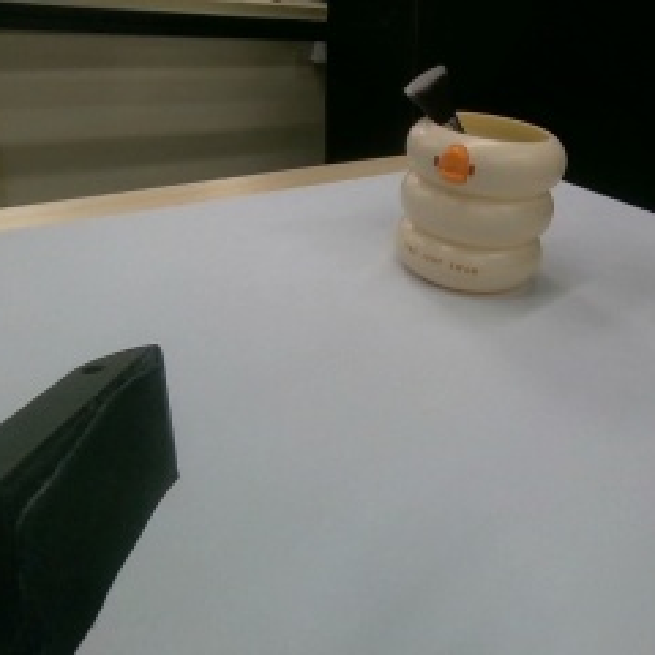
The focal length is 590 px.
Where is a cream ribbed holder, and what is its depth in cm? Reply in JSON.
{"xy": [484, 170], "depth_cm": 34.3}
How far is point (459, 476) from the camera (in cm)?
24.5
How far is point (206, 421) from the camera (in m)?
0.26
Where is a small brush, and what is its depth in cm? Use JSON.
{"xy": [427, 88], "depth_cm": 35.9}
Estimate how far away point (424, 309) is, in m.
0.37
